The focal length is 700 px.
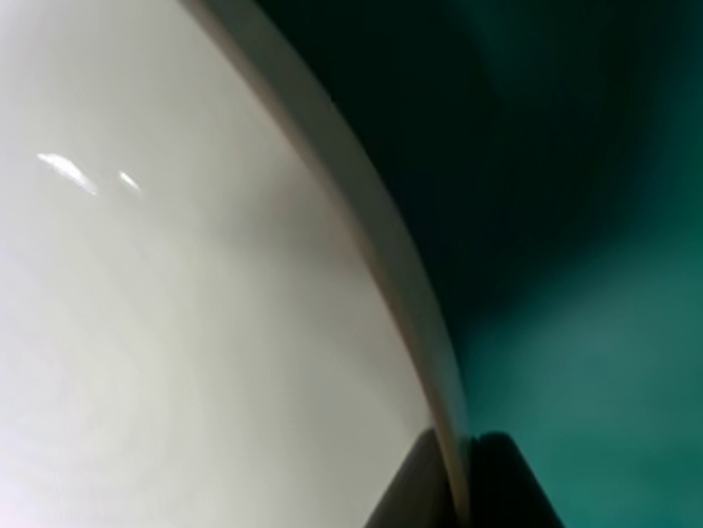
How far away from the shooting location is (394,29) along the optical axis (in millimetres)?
93

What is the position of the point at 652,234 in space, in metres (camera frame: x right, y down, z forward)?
(0.043, -0.004, 0.094)

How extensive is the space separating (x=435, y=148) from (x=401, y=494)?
0.048 metres

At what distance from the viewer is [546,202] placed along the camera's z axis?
98 mm

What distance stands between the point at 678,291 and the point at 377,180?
4.7 cm

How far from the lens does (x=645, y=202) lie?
0.092m

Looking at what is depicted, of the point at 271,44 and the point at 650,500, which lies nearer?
the point at 271,44

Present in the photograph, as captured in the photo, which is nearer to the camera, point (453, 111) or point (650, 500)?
point (453, 111)

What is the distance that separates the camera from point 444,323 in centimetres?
11.3

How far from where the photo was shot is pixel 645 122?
0.285 ft

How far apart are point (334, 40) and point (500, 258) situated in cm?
4.0

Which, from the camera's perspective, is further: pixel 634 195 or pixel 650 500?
pixel 650 500

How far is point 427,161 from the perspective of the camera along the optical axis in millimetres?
101

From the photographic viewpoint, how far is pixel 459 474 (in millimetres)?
83

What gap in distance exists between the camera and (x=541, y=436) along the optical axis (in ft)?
0.389

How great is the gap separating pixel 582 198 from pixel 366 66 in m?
0.036

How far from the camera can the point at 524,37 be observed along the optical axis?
8.7 centimetres

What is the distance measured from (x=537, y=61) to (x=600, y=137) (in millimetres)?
13

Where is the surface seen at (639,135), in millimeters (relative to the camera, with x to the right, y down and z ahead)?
(38, -17, 88)

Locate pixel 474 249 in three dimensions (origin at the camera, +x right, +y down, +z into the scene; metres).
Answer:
(0.019, -0.002, 0.105)
